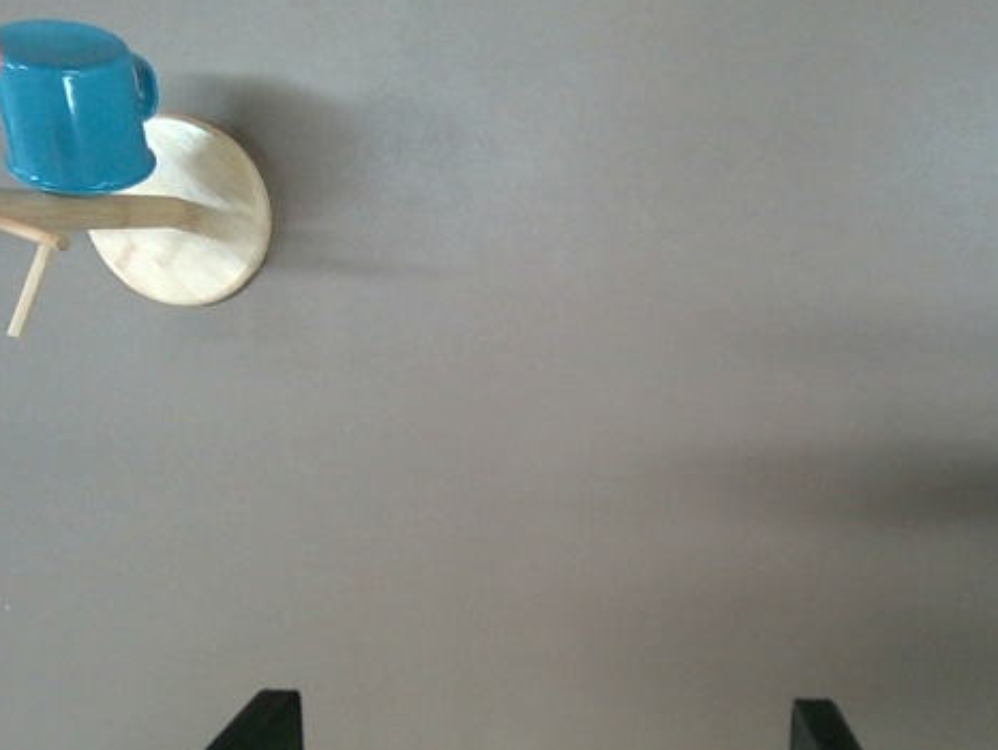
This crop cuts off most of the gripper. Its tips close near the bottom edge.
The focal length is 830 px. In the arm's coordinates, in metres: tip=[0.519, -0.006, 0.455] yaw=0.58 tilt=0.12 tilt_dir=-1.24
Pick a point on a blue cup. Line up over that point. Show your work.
Blue cup: at (76, 95)
Spot straight below the gripper: (604, 388)
Gap right in the picture ≈ -0.270 m
Gap up in the picture ≈ 0.183 m
Picture right, in the arm's axes = (cos(yaw), sin(yaw)) = (cos(0.58), sin(0.58)) = (0.836, 0.548)
Picture up, in the arm's axes = (-sin(yaw), cos(yaw)) = (-0.548, 0.836)
Move = gap right × picture right + gap up × picture up = -0.270 × (0.836, 0.548) + 0.183 × (-0.548, 0.836) = (-0.326, 0.005) m
Goal = tip + move = (0.519, -0.006) + (-0.326, 0.005) = (0.193, -0.001) m
Length of the move = √((-0.326)² + 0.005²) = 0.326 m
Lined up already (within 0.02 m)? 0.326 ≥ 0.02, so no
